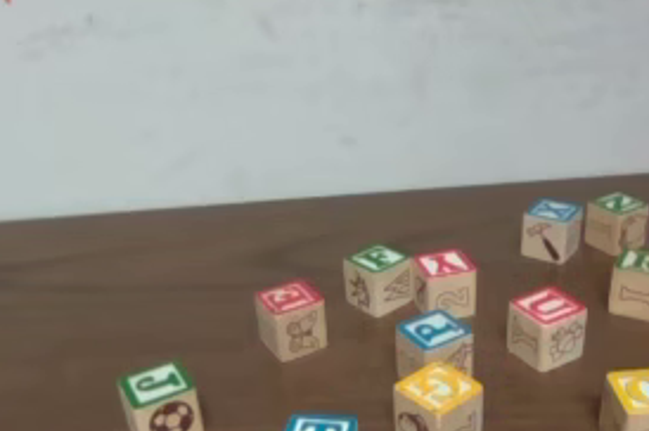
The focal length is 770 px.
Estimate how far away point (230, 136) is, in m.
0.59
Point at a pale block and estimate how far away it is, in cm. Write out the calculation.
Location: (159, 401)
Opposite edges: (129, 420), (195, 400)
Size in pixels = sqrt((195 - 129)**2 + (420 - 400)**2) = 69 px
True size ~ 3.0 cm
Depth = focal length * true size / size in pixels = 770 * 3.0 / 69 = 33.5 cm
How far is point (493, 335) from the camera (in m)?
0.44
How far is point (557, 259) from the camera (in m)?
0.50
